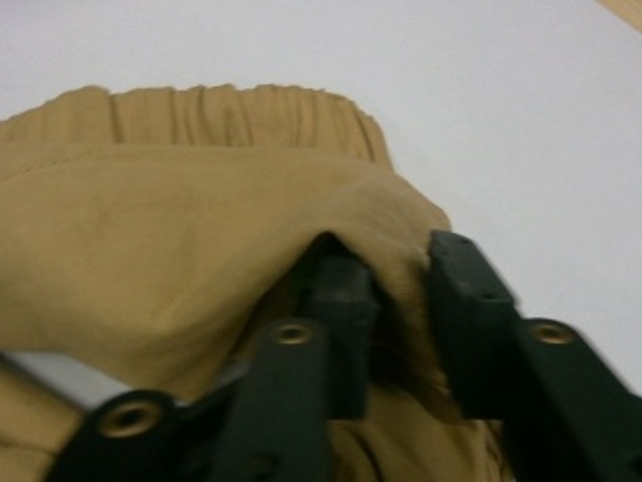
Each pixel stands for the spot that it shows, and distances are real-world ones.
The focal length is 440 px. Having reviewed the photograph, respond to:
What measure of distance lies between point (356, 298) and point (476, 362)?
0.023 meters

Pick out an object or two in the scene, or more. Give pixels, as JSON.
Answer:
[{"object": "shorts", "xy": [398, 250]}]

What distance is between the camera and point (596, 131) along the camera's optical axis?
0.708 feet

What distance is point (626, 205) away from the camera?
0.196 m

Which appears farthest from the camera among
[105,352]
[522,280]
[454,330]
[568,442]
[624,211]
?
[624,211]

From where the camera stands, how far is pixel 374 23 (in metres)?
0.228

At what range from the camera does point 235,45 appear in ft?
0.675

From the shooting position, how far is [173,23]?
206 mm

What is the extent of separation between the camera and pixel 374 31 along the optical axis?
225 mm

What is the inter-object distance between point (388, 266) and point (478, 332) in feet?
0.092

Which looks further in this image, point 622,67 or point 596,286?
point 622,67

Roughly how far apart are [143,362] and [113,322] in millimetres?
12

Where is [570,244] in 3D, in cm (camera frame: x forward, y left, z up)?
(18.1, -10.9, -0.1)

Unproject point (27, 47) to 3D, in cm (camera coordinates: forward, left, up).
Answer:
(18.7, 11.8, 7.9)

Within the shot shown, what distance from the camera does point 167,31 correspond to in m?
0.203

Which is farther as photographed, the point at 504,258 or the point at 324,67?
the point at 324,67

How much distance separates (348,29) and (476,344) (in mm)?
197

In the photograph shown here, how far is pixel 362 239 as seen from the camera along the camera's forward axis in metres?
0.096
